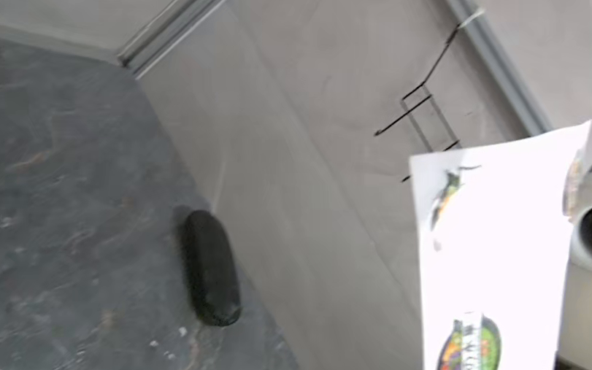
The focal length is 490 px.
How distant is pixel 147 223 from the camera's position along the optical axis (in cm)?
65.9

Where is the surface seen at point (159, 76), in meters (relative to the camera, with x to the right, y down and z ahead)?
(-0.221, -0.171, 0.890)

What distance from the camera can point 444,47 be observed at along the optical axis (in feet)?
2.32

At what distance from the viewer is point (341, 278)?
0.78 m

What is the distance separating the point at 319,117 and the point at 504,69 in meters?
0.29

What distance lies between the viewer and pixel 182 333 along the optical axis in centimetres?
59.9

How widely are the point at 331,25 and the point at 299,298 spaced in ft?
1.35

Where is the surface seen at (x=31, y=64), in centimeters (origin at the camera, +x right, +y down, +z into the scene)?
(-31.0, -13.4, 65.9)

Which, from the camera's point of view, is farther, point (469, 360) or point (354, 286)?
point (354, 286)

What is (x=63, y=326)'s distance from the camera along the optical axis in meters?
0.49

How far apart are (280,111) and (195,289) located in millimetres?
308

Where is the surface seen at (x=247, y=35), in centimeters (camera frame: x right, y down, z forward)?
(-7.0, -22.6, 83.0)

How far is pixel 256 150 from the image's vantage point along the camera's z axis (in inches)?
32.84

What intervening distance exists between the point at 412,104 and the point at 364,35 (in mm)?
126

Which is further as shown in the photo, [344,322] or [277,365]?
[344,322]

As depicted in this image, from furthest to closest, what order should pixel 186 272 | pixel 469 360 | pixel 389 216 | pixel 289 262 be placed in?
pixel 289 262
pixel 389 216
pixel 186 272
pixel 469 360

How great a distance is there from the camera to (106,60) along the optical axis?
0.83m

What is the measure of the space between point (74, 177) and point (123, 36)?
0.31 meters

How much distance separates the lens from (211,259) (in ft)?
2.19

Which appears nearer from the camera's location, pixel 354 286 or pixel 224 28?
pixel 354 286

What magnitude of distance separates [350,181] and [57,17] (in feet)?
1.48

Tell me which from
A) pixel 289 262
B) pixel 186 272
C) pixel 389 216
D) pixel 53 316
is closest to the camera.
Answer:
pixel 53 316

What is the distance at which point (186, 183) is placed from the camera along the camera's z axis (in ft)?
2.56
